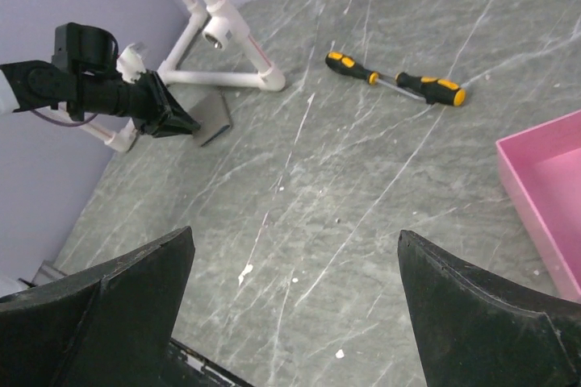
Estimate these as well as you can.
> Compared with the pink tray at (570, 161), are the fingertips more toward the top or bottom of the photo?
Bottom
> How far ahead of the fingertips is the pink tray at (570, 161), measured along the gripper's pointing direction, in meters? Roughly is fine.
Around 0.17 m
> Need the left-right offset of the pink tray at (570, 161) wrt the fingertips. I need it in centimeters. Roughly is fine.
28 cm right
